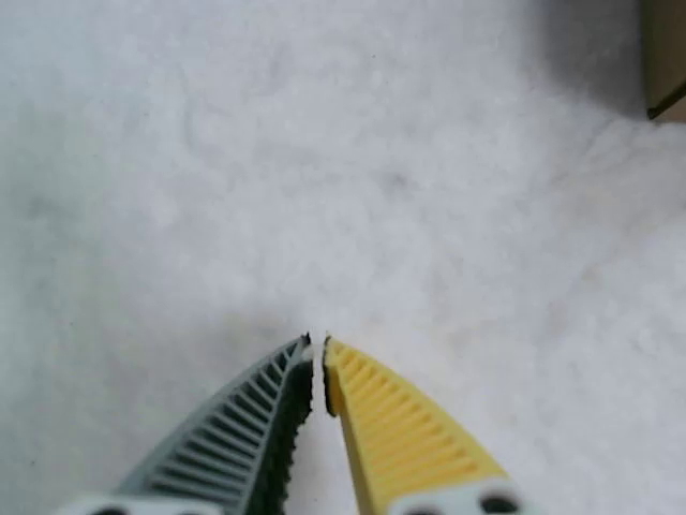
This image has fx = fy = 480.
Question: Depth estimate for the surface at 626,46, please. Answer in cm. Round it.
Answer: 16 cm

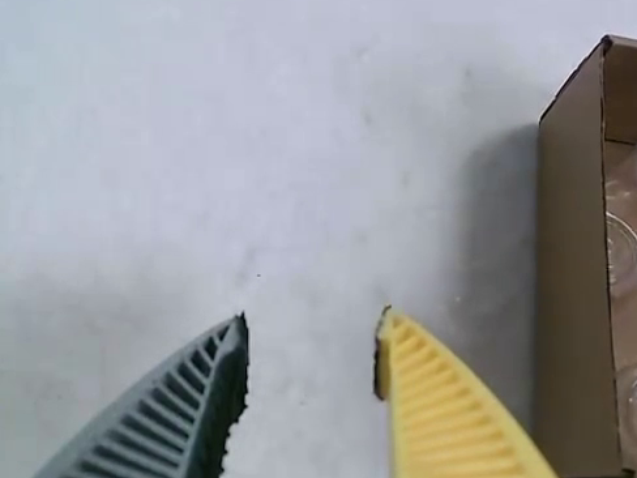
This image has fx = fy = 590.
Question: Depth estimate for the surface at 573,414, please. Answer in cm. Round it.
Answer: 18 cm

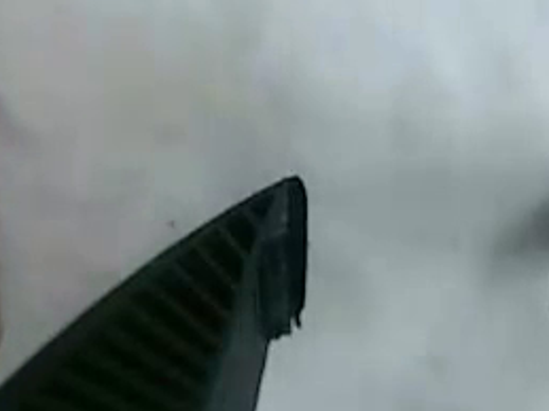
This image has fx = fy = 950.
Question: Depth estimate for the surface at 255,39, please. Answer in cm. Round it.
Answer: 12 cm

